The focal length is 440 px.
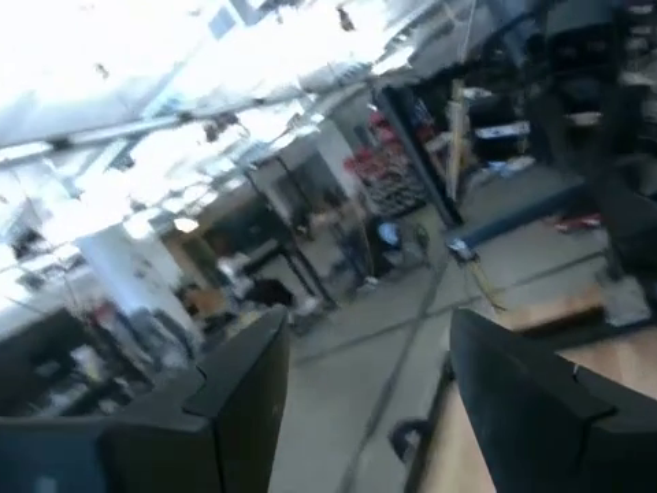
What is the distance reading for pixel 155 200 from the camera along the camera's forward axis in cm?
462.3

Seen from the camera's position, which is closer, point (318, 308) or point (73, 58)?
point (73, 58)

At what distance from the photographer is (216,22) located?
13.039 ft

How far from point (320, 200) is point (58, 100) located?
2.539 metres

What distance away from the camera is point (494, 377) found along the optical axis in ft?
0.269

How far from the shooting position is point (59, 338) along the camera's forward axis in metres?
3.329

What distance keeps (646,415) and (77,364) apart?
147.55 inches

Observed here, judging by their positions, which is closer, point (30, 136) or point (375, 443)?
point (375, 443)

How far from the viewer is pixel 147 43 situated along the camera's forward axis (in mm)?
4015

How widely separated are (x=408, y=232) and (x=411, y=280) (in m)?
0.460

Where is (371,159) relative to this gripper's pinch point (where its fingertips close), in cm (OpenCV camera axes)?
(37.7, -80.4, 390.8)

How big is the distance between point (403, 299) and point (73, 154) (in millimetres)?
3331

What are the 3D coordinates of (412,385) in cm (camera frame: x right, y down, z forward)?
(46.1, 76.3, 242.0)

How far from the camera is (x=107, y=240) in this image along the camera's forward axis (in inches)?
165.11

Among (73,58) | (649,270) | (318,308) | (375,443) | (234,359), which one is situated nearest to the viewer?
(234,359)

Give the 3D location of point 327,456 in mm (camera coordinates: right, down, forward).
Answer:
(-5, 1098, 2296)

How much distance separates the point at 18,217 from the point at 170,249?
1.349m

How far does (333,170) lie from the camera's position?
4450 millimetres

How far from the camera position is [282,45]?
415.1 centimetres

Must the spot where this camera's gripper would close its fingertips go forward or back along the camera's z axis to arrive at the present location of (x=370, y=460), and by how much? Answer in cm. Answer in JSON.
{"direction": "forward", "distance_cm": 194.2}

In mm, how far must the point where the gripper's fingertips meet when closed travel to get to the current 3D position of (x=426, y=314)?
3099

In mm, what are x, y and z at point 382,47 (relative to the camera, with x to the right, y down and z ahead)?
(498, -1842, 4103)

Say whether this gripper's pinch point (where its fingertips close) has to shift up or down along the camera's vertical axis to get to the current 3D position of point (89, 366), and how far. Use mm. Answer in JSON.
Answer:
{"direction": "down", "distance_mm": 852}

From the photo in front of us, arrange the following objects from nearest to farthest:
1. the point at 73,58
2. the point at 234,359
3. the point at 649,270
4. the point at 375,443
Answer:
the point at 234,359 < the point at 649,270 < the point at 375,443 < the point at 73,58

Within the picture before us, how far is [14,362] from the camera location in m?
3.093

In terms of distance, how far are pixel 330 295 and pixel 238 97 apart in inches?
87.12

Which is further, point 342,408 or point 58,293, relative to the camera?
point 58,293
